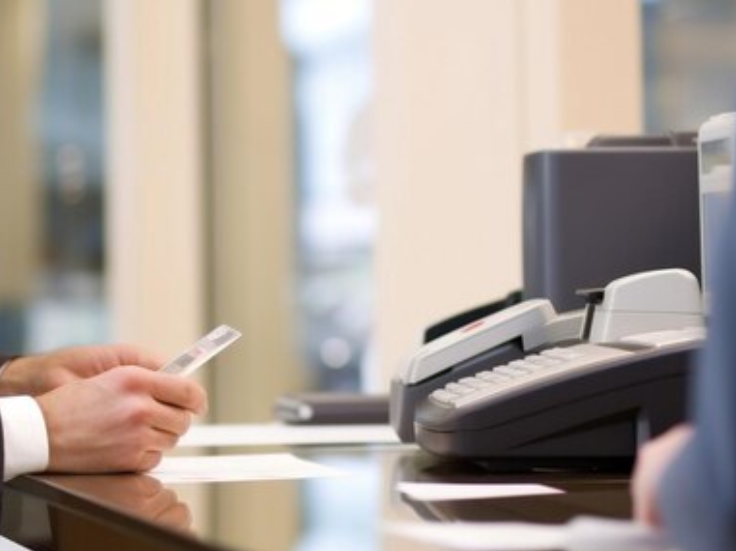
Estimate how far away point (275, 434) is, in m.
2.027
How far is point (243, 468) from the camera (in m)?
1.443
